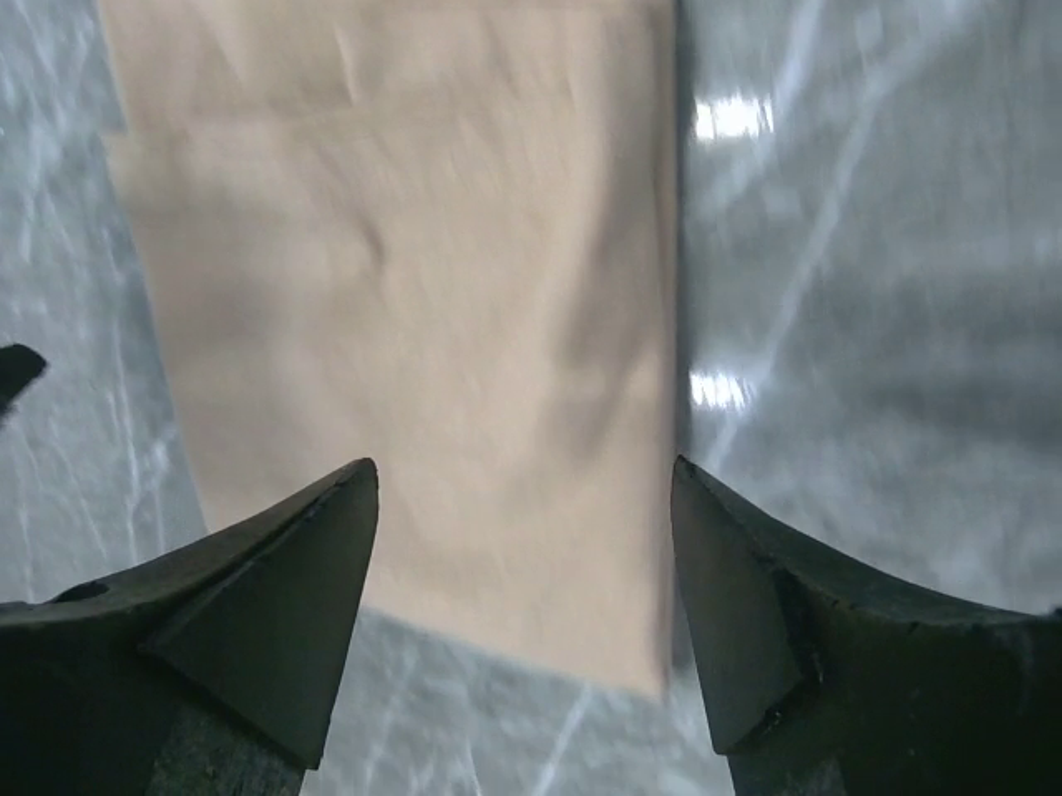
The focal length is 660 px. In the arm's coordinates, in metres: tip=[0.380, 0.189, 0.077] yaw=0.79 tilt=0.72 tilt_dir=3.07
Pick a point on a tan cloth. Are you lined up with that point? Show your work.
Tan cloth: pixel (415, 281)
Where the gripper would land if lowered straight down: (624, 396)
Error right in the picture: about -0.078 m
Error up in the picture: about 0.028 m
Picture right, in the arm's axes = (cos(yaw), sin(yaw)) = (cos(0.79), sin(0.79)) = (0.704, 0.710)
Picture up, in the arm's axes = (-sin(yaw), cos(yaw)) = (-0.710, 0.704)
Move = error right * picture right + error up * picture up = -0.078 * (0.704, 0.710) + 0.028 * (-0.710, 0.704) = (-0.075, -0.036) m
New position = tip + move = (0.380, 0.189) + (-0.075, -0.036) = (0.305, 0.153) m
Distance to move = sqrt((-0.075)^2 + (-0.036)^2) = 0.083 m
Lined up (within 0.02 m)? 0.083 >= 0.02, so no
